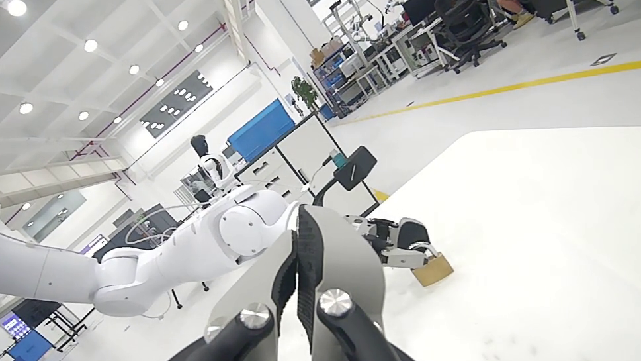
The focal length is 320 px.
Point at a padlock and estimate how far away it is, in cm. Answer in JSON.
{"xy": [435, 269], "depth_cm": 41.1}
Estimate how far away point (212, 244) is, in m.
0.480
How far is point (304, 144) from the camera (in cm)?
176.0
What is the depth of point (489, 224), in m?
0.430
